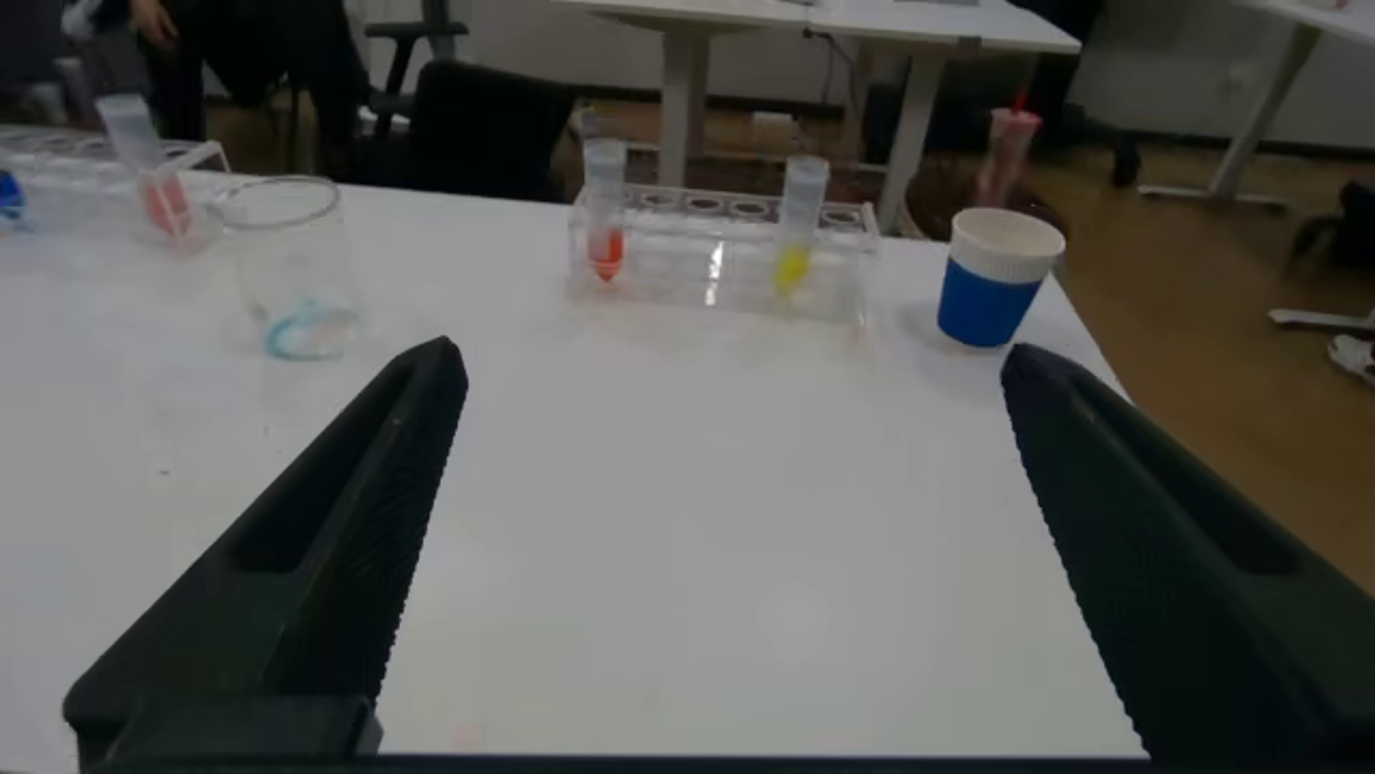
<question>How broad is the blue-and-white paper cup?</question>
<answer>Edge to edge, the blue-and-white paper cup spans 6.4 cm.</answer>
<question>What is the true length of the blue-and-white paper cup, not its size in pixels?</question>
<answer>The longest visible dimension of the blue-and-white paper cup is 10.3 cm.</answer>
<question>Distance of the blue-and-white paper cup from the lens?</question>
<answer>The range from the camera to the blue-and-white paper cup is 51.3 cm.</answer>
